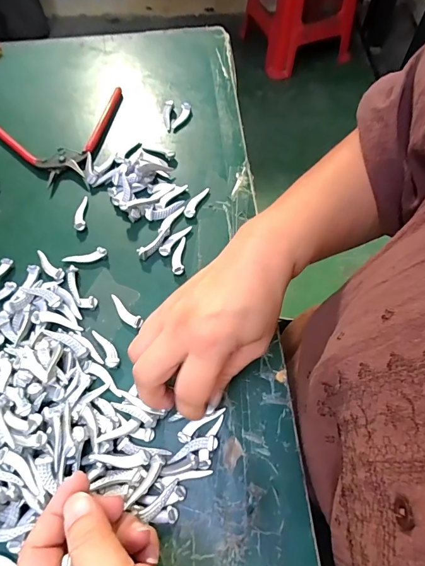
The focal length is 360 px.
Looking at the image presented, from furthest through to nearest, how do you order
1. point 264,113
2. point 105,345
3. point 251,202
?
1. point 264,113
2. point 251,202
3. point 105,345

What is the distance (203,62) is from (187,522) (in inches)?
19.41

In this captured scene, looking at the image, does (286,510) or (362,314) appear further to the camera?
(286,510)

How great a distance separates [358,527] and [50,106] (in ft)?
1.609

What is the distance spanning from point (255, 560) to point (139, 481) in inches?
3.58

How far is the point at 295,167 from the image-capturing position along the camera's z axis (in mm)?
1470

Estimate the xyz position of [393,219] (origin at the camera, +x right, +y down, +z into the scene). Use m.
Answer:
(0.145, -0.050, 0.293)

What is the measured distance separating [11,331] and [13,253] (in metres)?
0.081

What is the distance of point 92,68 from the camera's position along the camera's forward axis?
46.8 cm

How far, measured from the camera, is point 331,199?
27.4 centimetres

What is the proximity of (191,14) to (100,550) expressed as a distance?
2252mm

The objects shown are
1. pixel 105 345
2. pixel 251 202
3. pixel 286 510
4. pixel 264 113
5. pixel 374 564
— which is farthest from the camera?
pixel 264 113

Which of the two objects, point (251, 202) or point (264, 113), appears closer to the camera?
point (251, 202)

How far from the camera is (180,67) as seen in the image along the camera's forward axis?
47.1 cm

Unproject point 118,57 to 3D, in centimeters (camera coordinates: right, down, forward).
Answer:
(-11.2, -26.6, 46.7)

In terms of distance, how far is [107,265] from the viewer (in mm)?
332

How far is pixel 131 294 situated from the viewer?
1.037ft

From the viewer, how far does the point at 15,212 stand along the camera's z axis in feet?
1.195

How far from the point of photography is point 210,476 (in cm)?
24.1

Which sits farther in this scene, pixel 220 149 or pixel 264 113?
pixel 264 113

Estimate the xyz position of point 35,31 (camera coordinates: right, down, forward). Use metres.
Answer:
(-0.785, -1.099, 1.757)

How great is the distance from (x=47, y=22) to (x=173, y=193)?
184.4cm

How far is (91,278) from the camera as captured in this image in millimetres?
324
